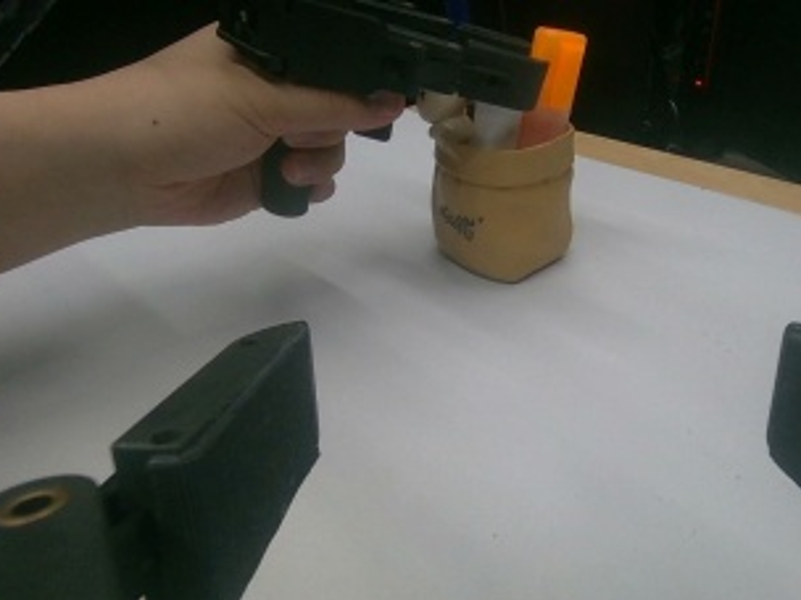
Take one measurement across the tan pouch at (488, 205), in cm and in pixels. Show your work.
Real size: about 7.5 cm
Edges: (433, 205), (567, 205)
Size in pixels = 567 - 433 = 134 px
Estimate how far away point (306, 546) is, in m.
0.195
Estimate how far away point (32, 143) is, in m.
0.213
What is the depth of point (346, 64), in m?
0.226
